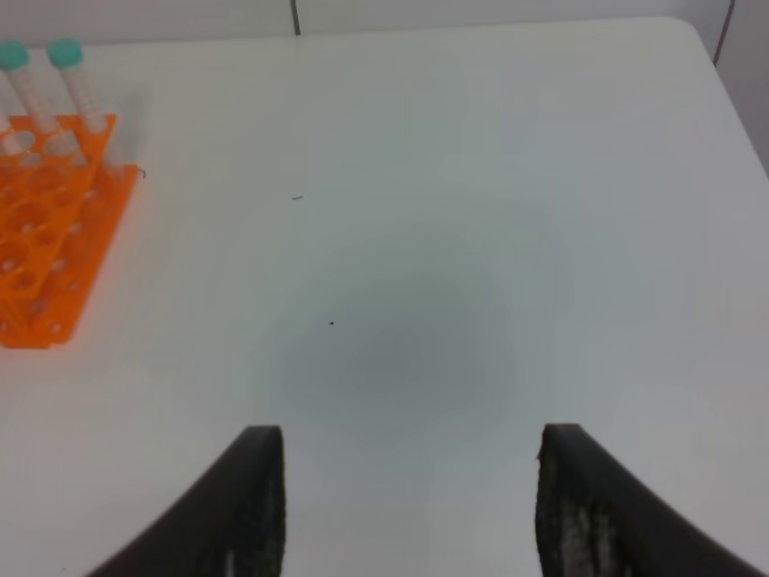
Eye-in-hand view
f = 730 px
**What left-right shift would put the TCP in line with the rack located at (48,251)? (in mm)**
196 millimeters left

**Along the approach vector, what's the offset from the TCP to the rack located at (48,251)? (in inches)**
about 12.8 inches

